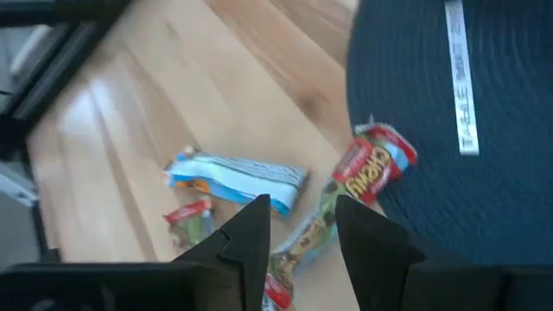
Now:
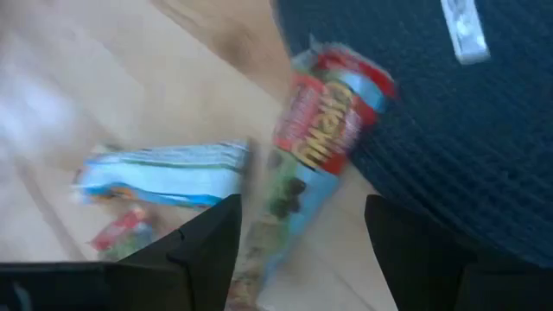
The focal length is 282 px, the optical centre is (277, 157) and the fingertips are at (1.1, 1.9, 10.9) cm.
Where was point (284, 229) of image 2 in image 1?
[328, 233]
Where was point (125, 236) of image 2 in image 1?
[194, 217]
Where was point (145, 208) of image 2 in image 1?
[211, 200]
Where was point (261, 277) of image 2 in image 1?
[300, 265]
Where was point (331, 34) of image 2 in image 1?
[383, 117]
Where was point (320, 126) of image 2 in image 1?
[366, 173]
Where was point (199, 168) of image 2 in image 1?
[270, 180]
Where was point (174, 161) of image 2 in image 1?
[253, 172]
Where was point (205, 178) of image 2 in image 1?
[273, 188]
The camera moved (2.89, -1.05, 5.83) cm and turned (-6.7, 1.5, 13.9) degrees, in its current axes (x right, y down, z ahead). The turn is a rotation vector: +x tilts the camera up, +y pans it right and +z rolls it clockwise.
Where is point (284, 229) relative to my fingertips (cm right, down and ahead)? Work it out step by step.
In image 1: (328, 233)
Lens distortion: small
Corrected for the turn = (328, 233) rotated by (6.7, -1.5, -13.9) degrees = (332, 186)
Disparity in x = 332 - 284 = 48 px
Pixels from centre = 332 - 277 = 55 px
Depth = (focal length * move right - pixels from centre * move ahead) / disparity = (282 * 2.89 - 55 * 5.83) / 48 = (814.98 - 320.65) / 48 = 494.33 / 48 = 10.3 cm
Right of the camera = (x - centre x) * depth / focal length = (284 - 277) * 10.3 / 282 = 0.3 cm
Down from the camera = (y - centre y) * depth / focal length = (229 - 157) * 10.3 / 282 = 2.6 cm
From the fingertips = (right, down, depth) - fingertips = (0.3, 2.6, 10.3) - (1.1, 1.9, 10.9) = (-0.8, 0.7, -0.6) cm
Between the fingers? yes
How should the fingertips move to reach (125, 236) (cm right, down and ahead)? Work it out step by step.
In image 1: (194, 217)
Lens distortion: small
Corrected for the turn = (194, 217) rotated by (6.7, -1.5, -13.9) degrees = (201, 203)
Disparity in x = 201 - 125 = 76 px
Pixels from centre = 201 - 277 = -76 px
Depth = (focal length * move right - pixels from centre * move ahead) / disparity = (282 * 2.89 - (-76) * 5.83) / 76 = (814.98 - (-443.08)) / 76 = 1258.06 / 76 = 16.6 cm
Right of the camera = (x - centre x) * depth / focal length = (125 - 277) * 16.6 / 282 = -8.9 cm
Down from the camera = (y - centre y) * depth / focal length = (236 - 157) * 16.6 / 282 = 4.7 cm
From the fingertips = (right, down, depth) - fingertips = (-8.9, 4.7, 16.6) - (1.1, 1.9, 10.9) = (-10.0, 2.8, 5.7) cm
Between the fingers? no
